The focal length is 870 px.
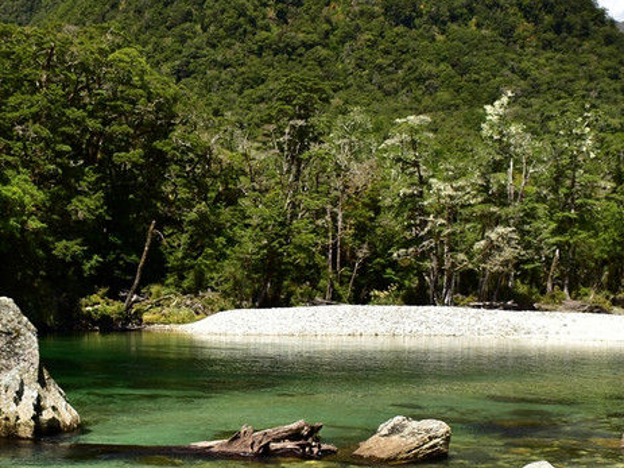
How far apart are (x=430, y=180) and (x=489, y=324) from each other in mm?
14647

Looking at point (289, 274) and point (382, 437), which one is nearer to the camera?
point (382, 437)

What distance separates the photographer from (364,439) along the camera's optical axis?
1408cm

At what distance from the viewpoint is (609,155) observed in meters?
72.9

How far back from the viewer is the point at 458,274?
6067 centimetres

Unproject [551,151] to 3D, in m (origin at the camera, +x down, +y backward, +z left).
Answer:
(-5.80, -63.28, -16.61)

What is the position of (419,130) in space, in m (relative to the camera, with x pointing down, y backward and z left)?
(-7.18, -61.15, -7.26)

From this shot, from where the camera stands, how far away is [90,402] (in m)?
17.3

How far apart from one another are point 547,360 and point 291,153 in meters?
40.9

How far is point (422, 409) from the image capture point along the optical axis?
692 inches

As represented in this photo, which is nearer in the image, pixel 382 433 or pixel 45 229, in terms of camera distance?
pixel 382 433

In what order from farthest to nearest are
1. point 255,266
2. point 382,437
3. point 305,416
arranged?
1. point 255,266
2. point 305,416
3. point 382,437

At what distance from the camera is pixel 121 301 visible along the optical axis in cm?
5084

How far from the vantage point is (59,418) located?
13762mm

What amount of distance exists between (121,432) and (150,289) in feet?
129

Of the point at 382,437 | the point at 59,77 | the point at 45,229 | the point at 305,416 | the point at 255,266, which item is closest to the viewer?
the point at 382,437

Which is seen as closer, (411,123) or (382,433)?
(382,433)

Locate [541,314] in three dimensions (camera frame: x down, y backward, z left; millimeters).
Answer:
(4510, -50442, -12617)

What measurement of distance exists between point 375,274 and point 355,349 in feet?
94.8

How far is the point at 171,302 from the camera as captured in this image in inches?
2022

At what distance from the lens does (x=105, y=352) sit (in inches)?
1172

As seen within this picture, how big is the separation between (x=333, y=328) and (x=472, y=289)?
21.7m

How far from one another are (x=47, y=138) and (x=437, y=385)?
27961mm
